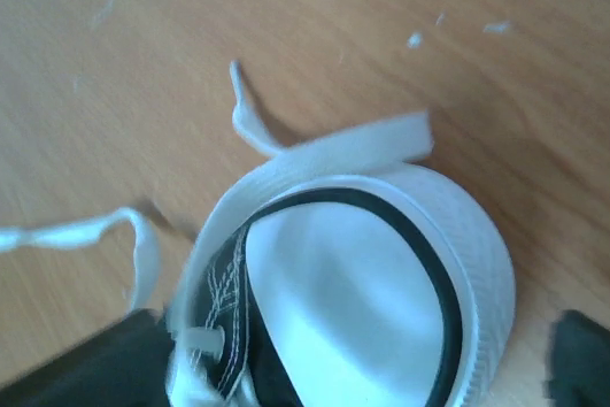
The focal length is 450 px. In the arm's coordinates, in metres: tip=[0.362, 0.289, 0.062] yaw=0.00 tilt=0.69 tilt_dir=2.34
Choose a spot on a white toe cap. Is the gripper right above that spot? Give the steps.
White toe cap: at (363, 301)
Going straight down, the gripper lands at: (367, 327)
Offset right in the image ~ -0.001 m
Offset up in the image ~ 0.006 m
Image right, in the arm's axes = (cos(yaw), sin(yaw)) = (cos(0.00), sin(0.00)) = (1.000, 0.000)
Image up, in the arm's axes = (-sin(yaw), cos(yaw)) = (0.000, 1.000)
Move = offset right * image right + offset up * image up = -0.001 * (1.000, 0.000) + 0.006 * (0.000, 1.000) = (-0.001, 0.006) m
Target = tip + move = (0.362, 0.289) + (-0.001, 0.006) = (0.361, 0.295) m
Length of the move = sqrt((-0.001)**2 + 0.006**2) = 0.006 m
Lined up (within 0.02 m)? 0.006 < 0.02, so yes
